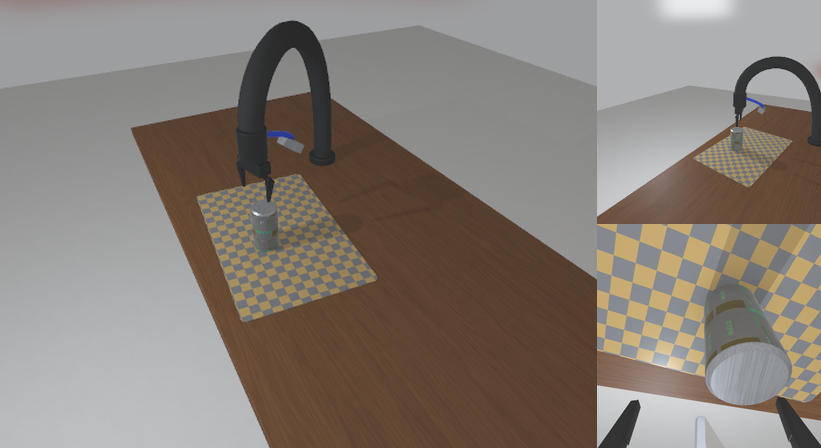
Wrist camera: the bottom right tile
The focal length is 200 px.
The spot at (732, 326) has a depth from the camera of 15.1 cm.
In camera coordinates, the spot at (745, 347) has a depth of 13.1 cm.
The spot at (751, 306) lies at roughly 17.9 cm from the camera.
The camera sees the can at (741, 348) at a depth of 13.1 cm.
